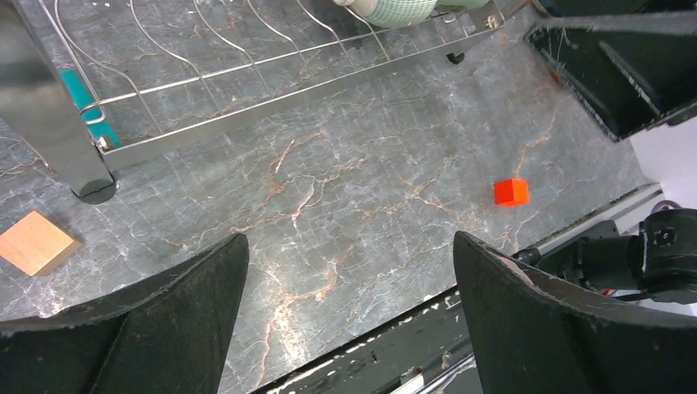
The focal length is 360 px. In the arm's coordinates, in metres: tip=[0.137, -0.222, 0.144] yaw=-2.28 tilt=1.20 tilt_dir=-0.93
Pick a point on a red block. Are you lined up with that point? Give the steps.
Red block: pixel (510, 193)
Going straight down, the gripper lands at: (262, 266)
Error right in the picture ≈ 0.259 m
Error up in the picture ≈ 0.082 m
Picture right, in the arm's axes = (cos(yaw), sin(yaw)) = (cos(-2.28), sin(-2.28)) = (-0.651, -0.759)
Picture up, in the arm's axes = (-sin(yaw), cos(yaw)) = (0.759, -0.651)
Move = error right × picture right + error up × picture up = 0.259 × (-0.651, -0.759) + 0.082 × (0.759, -0.651) = (-0.106, -0.250) m
Target = tip + move = (0.137, -0.222) + (-0.106, -0.250) = (0.031, -0.472) m
Distance to move = √((-0.106)² + (-0.250)²) = 0.272 m
Lined up (within 0.02 m)? 0.272 ≥ 0.02, so no
